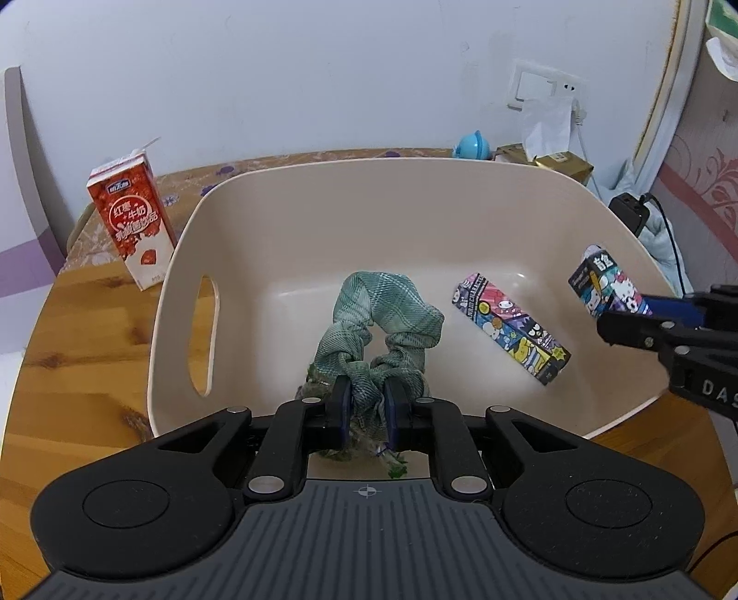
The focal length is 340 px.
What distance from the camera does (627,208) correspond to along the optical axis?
0.270 meters

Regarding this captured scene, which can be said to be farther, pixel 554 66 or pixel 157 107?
pixel 554 66

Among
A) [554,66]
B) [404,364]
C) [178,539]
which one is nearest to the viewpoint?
[178,539]

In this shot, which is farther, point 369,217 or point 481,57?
point 481,57

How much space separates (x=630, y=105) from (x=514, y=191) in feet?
1.814

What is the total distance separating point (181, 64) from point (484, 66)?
1.424ft

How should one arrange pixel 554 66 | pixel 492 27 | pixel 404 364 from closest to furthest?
pixel 404 364, pixel 492 27, pixel 554 66

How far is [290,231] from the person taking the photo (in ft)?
0.828

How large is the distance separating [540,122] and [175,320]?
17.70 inches

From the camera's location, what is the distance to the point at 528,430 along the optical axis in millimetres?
82

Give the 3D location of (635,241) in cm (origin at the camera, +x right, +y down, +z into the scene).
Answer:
(19.3, -4.4, 19.0)

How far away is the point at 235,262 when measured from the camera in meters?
0.239

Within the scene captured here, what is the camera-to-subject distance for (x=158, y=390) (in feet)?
0.375

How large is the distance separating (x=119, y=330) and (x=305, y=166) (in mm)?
229

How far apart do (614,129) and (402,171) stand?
608 mm

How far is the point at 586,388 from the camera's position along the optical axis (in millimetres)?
236

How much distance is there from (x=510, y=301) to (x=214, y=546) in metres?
0.269

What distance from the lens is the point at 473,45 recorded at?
1.248 ft

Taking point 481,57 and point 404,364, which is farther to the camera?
point 481,57

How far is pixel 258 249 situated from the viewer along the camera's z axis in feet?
0.835

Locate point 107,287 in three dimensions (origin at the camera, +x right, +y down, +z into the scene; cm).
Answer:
(-28.3, -1.6, 29.4)

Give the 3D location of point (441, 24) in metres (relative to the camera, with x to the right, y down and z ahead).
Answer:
(0.100, -0.385, 0.352)

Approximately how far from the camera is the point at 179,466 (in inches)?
2.37
